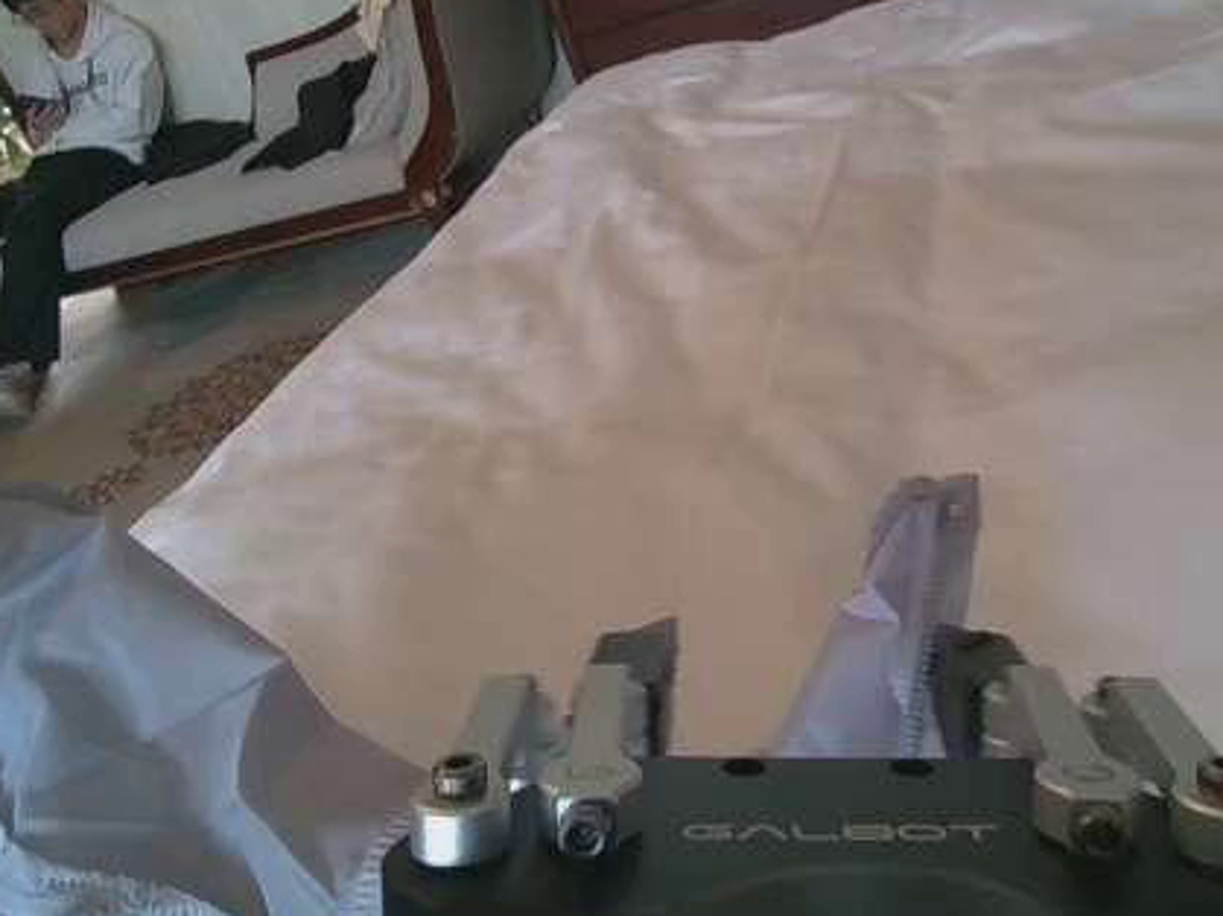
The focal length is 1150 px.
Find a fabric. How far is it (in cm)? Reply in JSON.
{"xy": [106, 88], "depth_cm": 360.2}
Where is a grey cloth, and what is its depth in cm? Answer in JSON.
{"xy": [74, 701], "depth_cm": 32.1}
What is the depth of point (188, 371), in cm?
307.9
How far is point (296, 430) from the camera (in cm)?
73.6
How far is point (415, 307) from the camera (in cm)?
88.4
